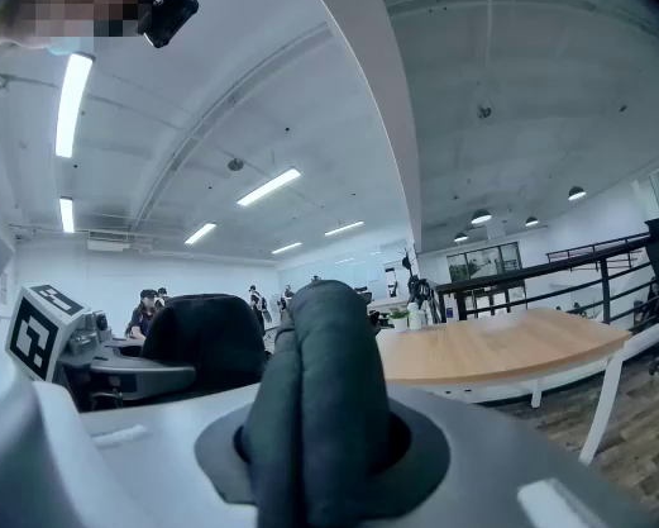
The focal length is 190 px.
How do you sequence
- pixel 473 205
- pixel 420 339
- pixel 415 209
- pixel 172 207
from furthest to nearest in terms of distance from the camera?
1. pixel 473 205
2. pixel 172 207
3. pixel 415 209
4. pixel 420 339

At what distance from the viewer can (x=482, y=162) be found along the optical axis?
13.050 feet

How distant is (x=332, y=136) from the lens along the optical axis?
314.9 cm

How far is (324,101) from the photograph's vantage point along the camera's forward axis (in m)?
2.393

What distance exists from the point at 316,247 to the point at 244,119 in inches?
194.21

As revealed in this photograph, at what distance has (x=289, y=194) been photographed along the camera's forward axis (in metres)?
4.764

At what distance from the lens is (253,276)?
22.814 feet

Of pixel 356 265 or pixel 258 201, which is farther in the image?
pixel 356 265

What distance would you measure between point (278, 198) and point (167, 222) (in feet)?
10.758

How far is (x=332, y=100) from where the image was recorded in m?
2.391

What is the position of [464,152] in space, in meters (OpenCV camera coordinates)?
(3.223, -2.707, 3.708)

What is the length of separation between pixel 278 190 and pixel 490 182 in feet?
20.603

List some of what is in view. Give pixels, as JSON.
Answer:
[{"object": "tabletop", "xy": [502, 341]}]

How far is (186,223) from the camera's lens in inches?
188.77

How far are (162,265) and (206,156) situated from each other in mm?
3938

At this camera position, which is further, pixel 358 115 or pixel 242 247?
pixel 242 247

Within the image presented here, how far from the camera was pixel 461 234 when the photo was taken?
21.978ft

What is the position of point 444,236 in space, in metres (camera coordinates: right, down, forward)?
(4.647, -1.174, 7.063)
